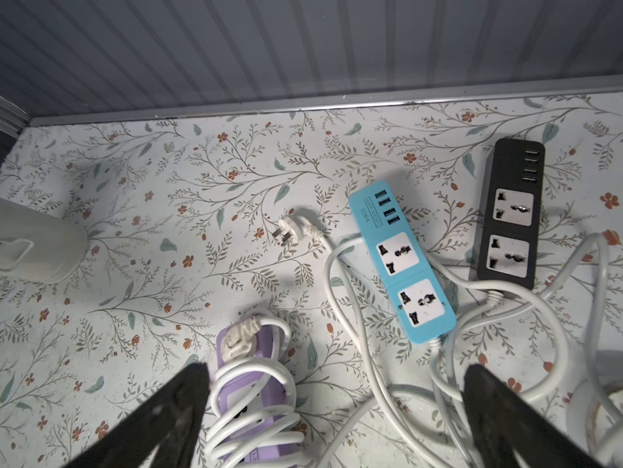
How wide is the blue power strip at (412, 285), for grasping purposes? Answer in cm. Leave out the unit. 4.9
